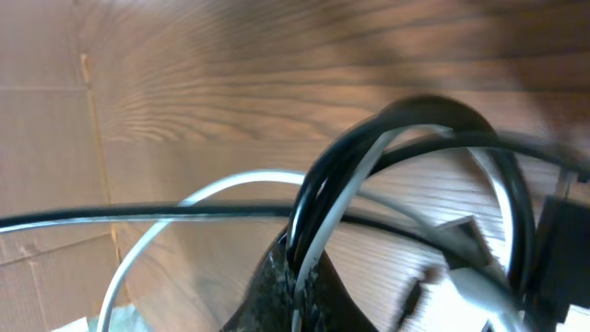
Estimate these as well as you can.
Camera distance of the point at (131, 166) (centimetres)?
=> 58.2 centimetres.
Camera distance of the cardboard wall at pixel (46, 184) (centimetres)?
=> 71.3 centimetres.
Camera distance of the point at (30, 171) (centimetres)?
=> 69.2 centimetres.
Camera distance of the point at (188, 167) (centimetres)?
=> 38.3 centimetres.
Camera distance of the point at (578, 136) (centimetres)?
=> 11.6 centimetres.
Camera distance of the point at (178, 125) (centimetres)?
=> 38.6 centimetres.
